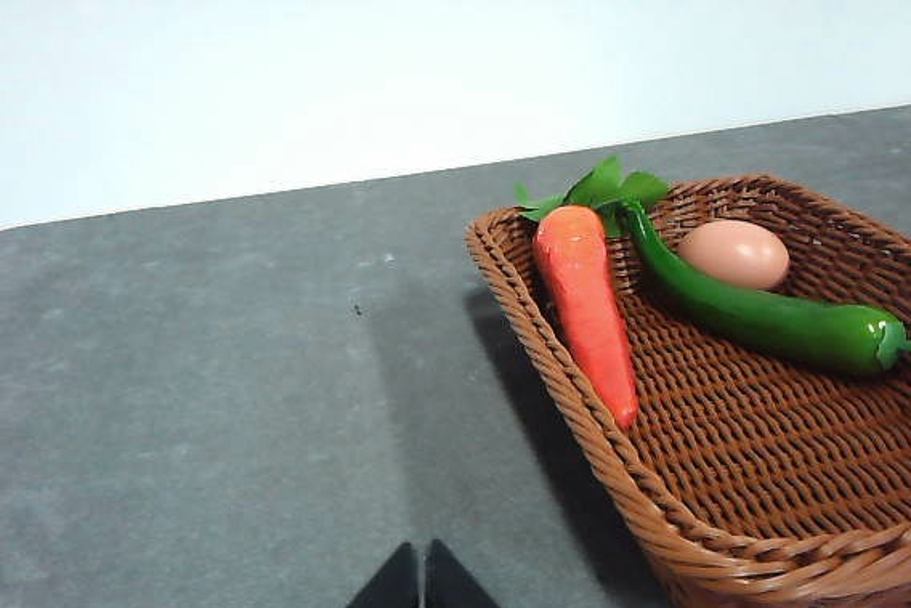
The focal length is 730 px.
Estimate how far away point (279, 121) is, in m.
0.69
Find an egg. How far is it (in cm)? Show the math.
Location: (735, 254)
Edge pixels: (686, 235), (788, 269)
Apparent span = √((788 − 686)² + (269 − 235)²) = 108 px
True span ≈ 5.6 cm
Distance = focal length × true span ÷ apparent span = 730 × 5.6 ÷ 108 = 37.9 cm
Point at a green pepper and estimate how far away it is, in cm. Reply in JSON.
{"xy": [764, 316], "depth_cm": 35.3}
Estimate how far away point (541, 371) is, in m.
0.28
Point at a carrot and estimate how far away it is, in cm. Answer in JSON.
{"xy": [592, 313], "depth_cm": 34.9}
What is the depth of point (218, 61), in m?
0.66
